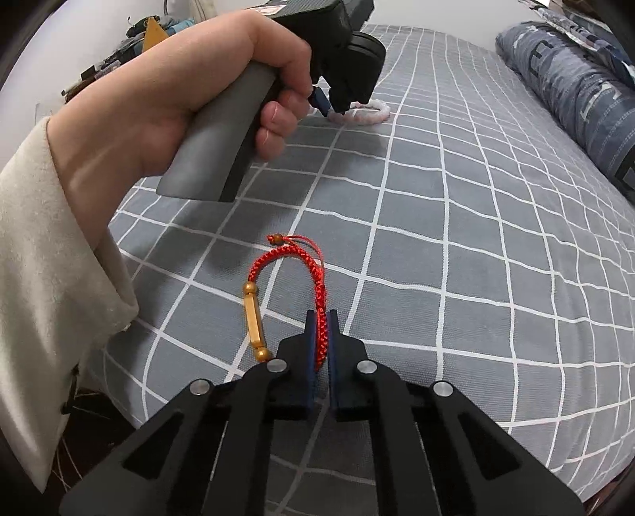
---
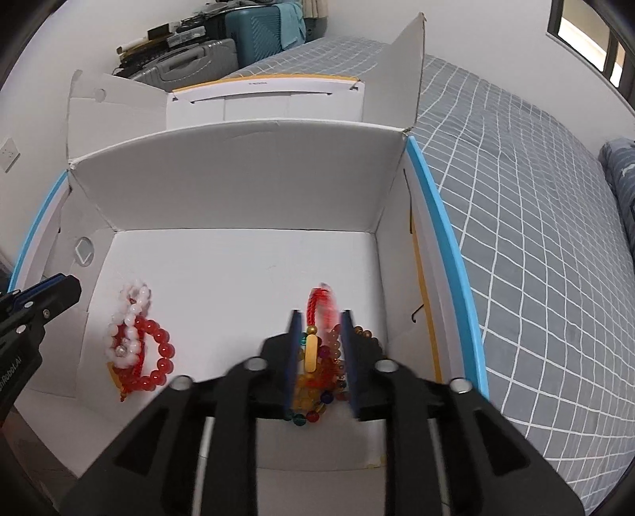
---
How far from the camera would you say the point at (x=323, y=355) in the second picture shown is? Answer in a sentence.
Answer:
From the look of it, the point at (x=323, y=355) in the second picture shown is 173 mm from the camera.
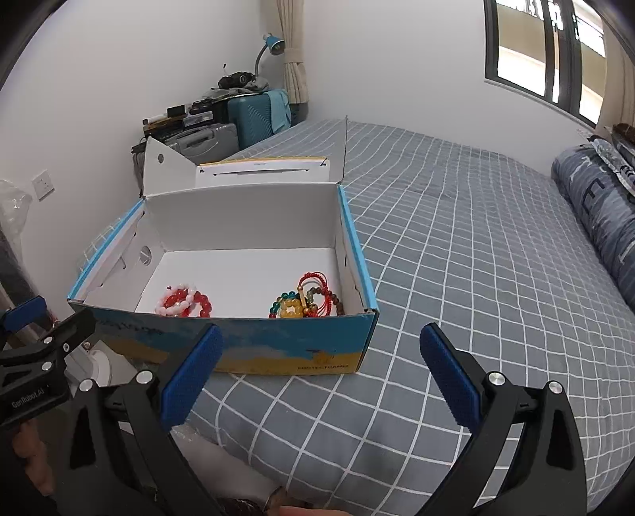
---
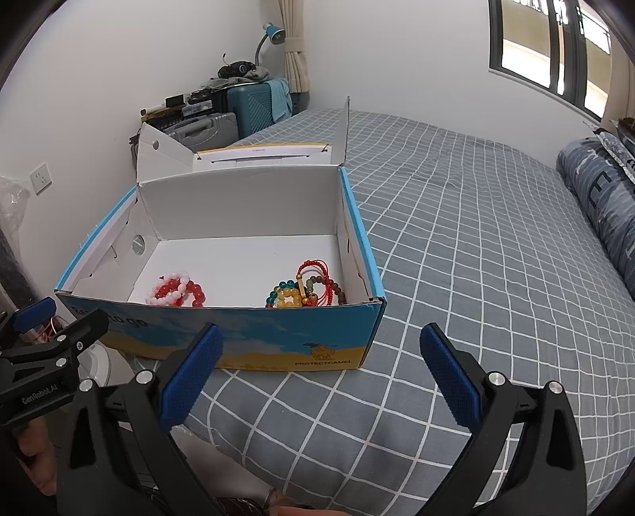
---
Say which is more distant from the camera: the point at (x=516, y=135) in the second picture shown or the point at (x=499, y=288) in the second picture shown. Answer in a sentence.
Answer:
Looking at the point at (x=516, y=135) in the second picture shown and the point at (x=499, y=288) in the second picture shown, the one further back is the point at (x=516, y=135) in the second picture shown.
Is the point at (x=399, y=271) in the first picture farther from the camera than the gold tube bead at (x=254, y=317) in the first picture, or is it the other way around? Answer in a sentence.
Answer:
Comparing the gold tube bead at (x=254, y=317) in the first picture and the point at (x=399, y=271) in the first picture, the more distant object is the point at (x=399, y=271) in the first picture.
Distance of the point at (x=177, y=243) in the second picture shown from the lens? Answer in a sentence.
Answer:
Looking through the camera, the point at (x=177, y=243) in the second picture shown is about 229 mm away.
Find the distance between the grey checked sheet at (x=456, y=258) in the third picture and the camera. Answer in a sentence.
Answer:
The range from the camera to the grey checked sheet at (x=456, y=258) in the third picture is 409 mm.
